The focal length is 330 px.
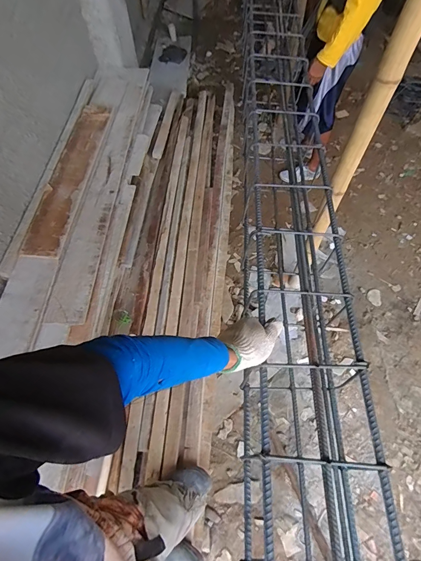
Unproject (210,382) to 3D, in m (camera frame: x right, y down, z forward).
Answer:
(-0.001, 0.466, 1.525)

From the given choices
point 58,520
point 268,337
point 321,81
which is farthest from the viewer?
point 321,81

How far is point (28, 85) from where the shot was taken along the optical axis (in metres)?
1.46

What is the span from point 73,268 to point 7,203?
0.39 meters

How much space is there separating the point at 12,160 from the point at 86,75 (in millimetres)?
935

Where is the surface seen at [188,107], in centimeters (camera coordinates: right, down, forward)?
(-16.6, -133.5, 256.4)

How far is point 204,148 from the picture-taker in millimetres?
2295

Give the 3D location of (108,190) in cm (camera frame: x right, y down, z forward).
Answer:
(-50.7, -44.5, 165.1)

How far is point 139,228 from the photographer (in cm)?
186.1

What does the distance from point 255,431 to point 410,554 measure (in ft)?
2.27

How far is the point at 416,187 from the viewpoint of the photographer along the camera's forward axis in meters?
2.19

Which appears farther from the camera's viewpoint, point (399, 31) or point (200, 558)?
point (200, 558)

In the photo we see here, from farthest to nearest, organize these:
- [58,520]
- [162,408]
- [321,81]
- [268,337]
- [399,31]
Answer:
[321,81], [162,408], [399,31], [268,337], [58,520]

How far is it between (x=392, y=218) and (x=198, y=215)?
121.5cm

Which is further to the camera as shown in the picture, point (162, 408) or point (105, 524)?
point (162, 408)

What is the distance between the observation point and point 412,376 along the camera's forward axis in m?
1.56

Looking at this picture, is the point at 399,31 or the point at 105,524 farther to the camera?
the point at 399,31

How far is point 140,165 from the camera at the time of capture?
1886 millimetres

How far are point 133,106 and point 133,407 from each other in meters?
1.68

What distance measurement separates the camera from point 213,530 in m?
1.30

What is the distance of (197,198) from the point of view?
200.1 cm

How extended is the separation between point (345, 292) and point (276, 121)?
0.73 meters

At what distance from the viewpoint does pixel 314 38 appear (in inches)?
63.66
